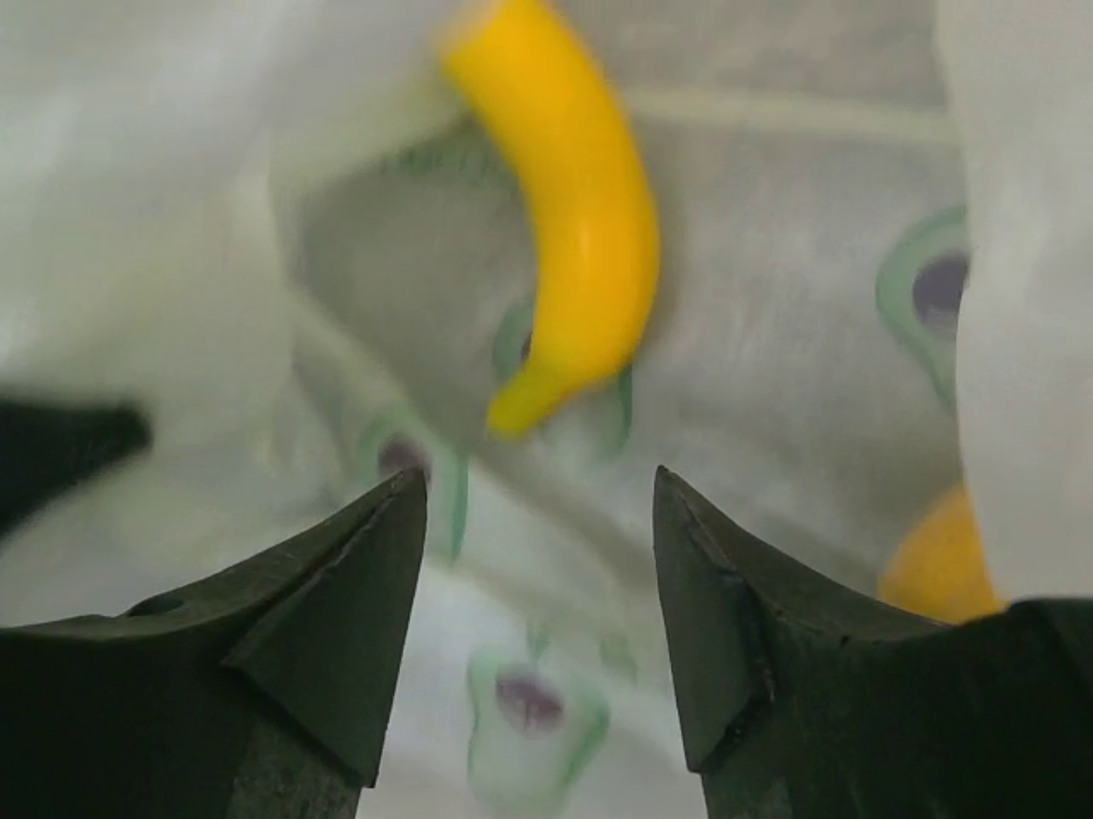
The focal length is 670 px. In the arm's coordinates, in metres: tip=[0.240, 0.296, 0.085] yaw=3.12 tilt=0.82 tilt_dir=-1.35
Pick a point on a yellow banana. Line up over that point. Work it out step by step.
Yellow banana: at (514, 58)
Going straight down, the gripper lands at: (601, 445)
Gap right in the picture ≈ -0.016 m
Gap up in the picture ≈ 0.108 m
Picture right, in the arm's axes = (cos(yaw), sin(yaw)) = (cos(3.12), sin(3.12)) = (-1.000, 0.022)
Picture up, in the arm's axes = (-sin(yaw), cos(yaw)) = (-0.022, -1.000)
Move = gap right × picture right + gap up × picture up = -0.016 × (-1.000, 0.022) + 0.108 × (-0.022, -1.000) = (0.014, -0.108) m
Target = tip + move = (0.240, 0.296) + (0.014, -0.108) = (0.254, 0.188) m
Distance to move = √(0.014² + (-0.108)²) = 0.109 m
Lined up before moving (within 0.02 m)? 0.109 ≥ 0.02, so no
